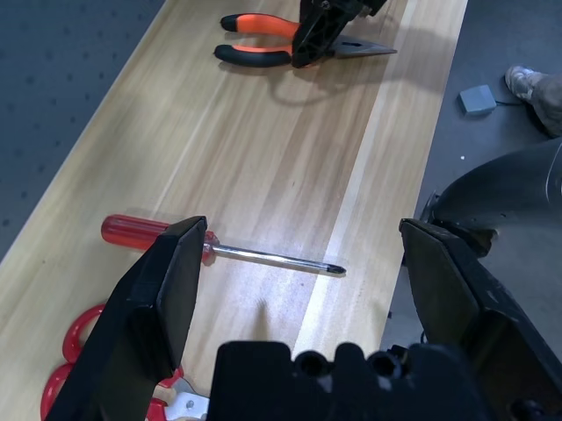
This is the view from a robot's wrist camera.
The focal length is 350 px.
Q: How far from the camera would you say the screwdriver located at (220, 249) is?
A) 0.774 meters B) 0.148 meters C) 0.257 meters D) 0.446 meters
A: C
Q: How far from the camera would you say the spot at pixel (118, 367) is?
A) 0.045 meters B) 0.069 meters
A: B
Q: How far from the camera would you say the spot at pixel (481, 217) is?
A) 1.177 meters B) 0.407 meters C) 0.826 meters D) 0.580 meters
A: B
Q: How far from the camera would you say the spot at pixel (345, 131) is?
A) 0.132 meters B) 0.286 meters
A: B
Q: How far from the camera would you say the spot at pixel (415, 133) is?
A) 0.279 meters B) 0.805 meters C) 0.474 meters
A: A
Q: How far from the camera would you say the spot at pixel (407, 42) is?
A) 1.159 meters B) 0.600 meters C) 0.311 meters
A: C
